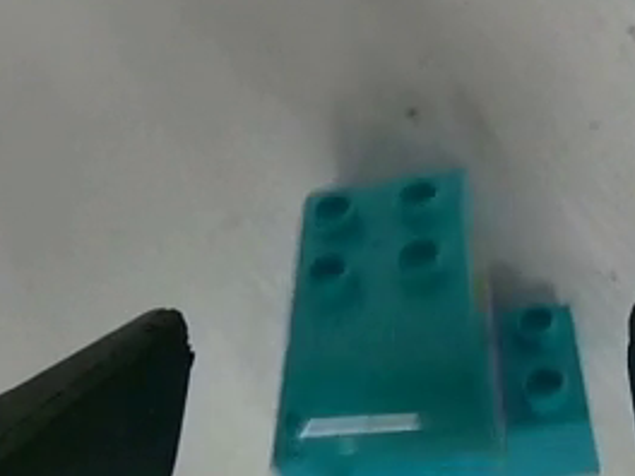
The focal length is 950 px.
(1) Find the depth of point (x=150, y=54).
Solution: 8.1 inches
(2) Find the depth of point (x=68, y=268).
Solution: 8.9 inches
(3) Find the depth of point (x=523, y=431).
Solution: 6.9 inches
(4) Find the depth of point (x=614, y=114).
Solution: 7.5 inches
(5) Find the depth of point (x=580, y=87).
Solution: 7.5 inches
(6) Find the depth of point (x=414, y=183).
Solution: 6.9 inches
